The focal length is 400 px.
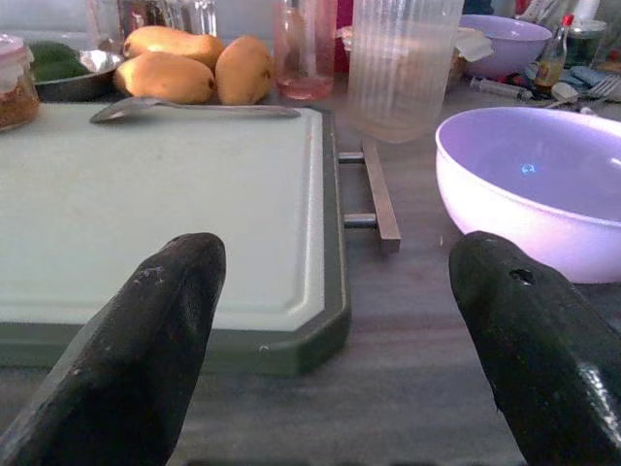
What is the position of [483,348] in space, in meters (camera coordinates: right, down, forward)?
(0.036, 0.025, 0.083)

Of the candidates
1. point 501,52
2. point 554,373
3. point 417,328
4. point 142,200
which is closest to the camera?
point 554,373

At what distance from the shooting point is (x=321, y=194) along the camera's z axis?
0.24 meters

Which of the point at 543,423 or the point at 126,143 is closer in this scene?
the point at 543,423

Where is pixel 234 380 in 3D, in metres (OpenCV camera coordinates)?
(-0.032, 0.059, 0.156)

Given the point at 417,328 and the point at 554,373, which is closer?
the point at 554,373

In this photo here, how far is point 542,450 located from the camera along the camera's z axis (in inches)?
2.51

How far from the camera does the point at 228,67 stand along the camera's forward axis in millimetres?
392

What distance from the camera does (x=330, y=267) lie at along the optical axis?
0.613 feet

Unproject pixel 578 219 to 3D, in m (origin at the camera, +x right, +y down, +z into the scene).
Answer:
(0.105, -0.005, 0.155)

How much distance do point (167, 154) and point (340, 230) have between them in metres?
0.15

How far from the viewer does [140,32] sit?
0.47 m

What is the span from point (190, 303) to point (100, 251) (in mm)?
145

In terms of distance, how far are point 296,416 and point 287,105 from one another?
35.2 cm

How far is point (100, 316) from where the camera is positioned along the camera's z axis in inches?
2.52

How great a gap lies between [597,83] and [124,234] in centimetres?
57.4

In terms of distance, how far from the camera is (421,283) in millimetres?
202

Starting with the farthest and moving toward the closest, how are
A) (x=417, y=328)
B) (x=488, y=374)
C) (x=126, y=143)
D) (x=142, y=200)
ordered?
(x=126, y=143)
(x=142, y=200)
(x=417, y=328)
(x=488, y=374)

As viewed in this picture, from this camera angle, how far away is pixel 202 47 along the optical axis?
0.43 m

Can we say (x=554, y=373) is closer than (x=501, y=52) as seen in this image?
Yes

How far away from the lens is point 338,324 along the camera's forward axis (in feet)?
0.54

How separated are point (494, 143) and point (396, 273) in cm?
11.5
